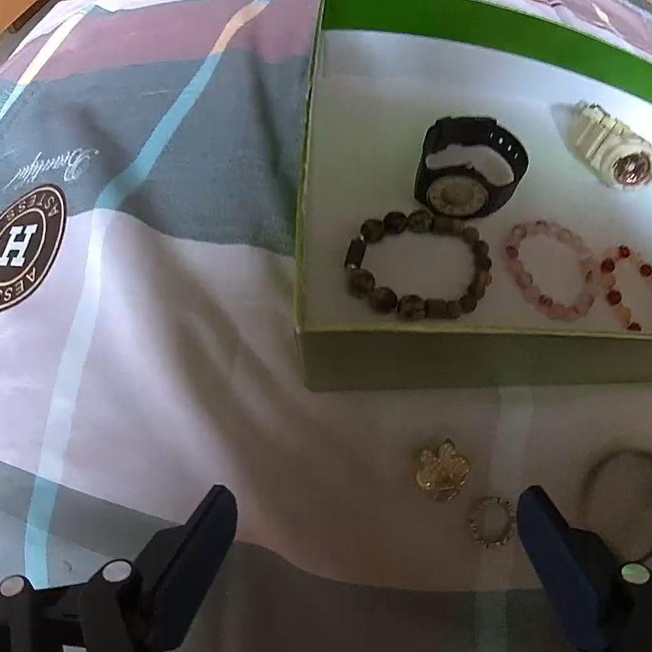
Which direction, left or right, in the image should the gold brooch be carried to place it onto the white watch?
right

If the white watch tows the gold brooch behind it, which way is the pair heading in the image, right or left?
right

